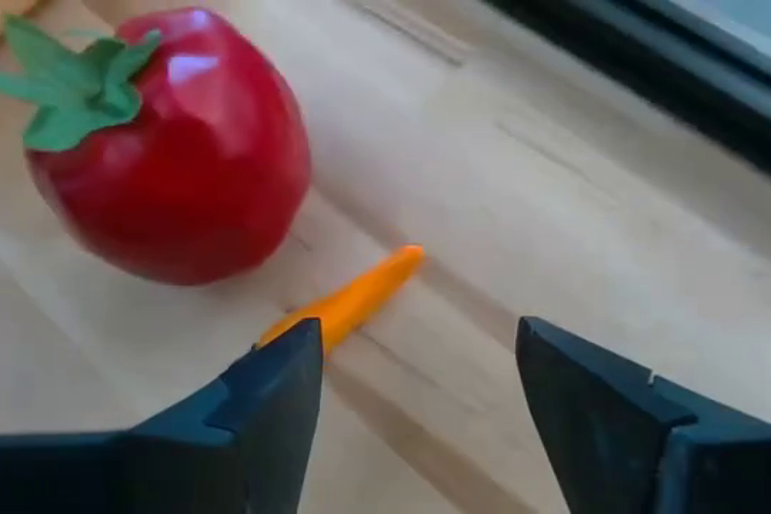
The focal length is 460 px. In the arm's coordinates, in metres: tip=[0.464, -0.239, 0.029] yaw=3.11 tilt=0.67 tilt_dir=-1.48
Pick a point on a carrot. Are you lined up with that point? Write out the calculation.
Carrot: at (346, 307)
Where the gripper would land if lowered vertically: (431, 351)
Offset right in the image ≈ -0.024 m
Offset up in the image ≈ 0.012 m
Image right, in the arm's axes = (cos(yaw), sin(yaw)) = (cos(3.11), sin(3.11)) = (-1.000, 0.032)
Image up, in the arm's axes = (-sin(yaw), cos(yaw)) = (-0.032, -1.000)
Move = offset right × image right + offset up × image up = -0.024 × (-1.000, 0.032) + 0.012 × (-0.032, -1.000) = (0.024, -0.013) m
Goal = tip + move = (0.464, -0.239) + (0.024, -0.013) = (0.488, -0.252) m
Distance to move = √(0.024² + (-0.013)²) = 0.027 m
Lined up (within 0.02 m)? 0.027 ≥ 0.02, so no
